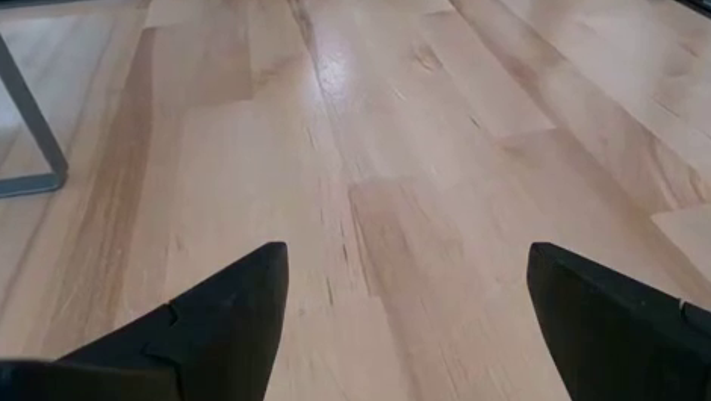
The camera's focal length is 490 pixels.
In this photo, of pixel column 560, row 108 and pixel column 322, row 183, the one closer to the camera is pixel column 322, row 183.
Between pixel column 389, row 360 and pixel column 453, row 139, the one that comes first in depth is pixel column 389, row 360.
From the lens, pixel column 345, row 109 is about 32.1 cm away.
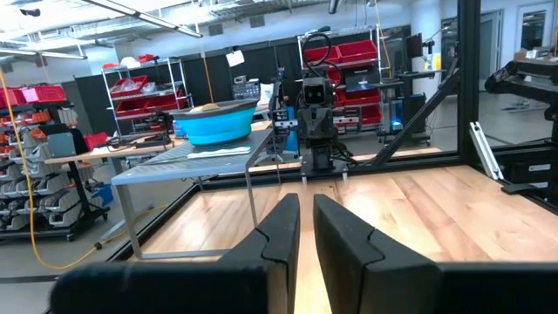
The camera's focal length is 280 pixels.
In this photo, of pixel column 76, row 221 and pixel column 354, row 85, the one closer to the camera is pixel column 76, row 221.
Between pixel column 266, row 51 and pixel column 105, row 141, the one that comes first in depth is pixel column 105, row 141.
From the lens, pixel column 306, row 262 is about 42.4 cm away.
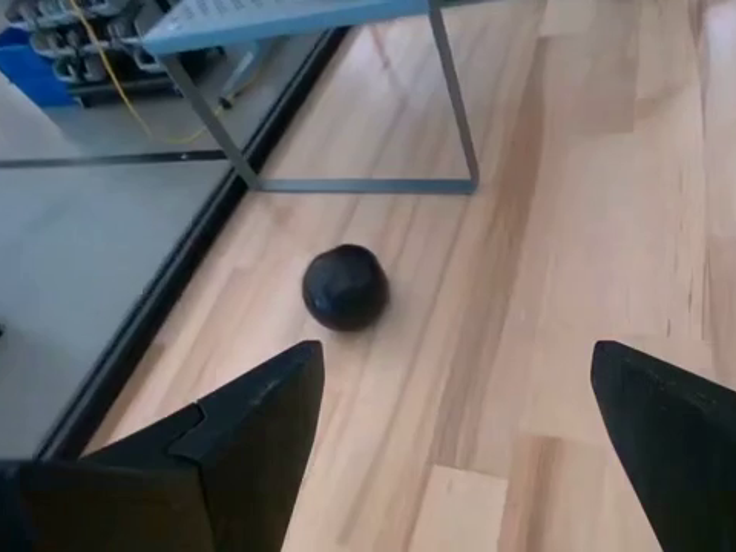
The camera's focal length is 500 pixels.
In this photo, of pixel column 448, row 446 and pixel column 215, row 399, the one closer to the camera is pixel column 215, row 399.
Between pixel column 555, row 293 and pixel column 2, row 63, the one that comes first in depth is pixel column 555, row 293.
From the lens, pixel column 157, row 197 is about 232.4 cm away.
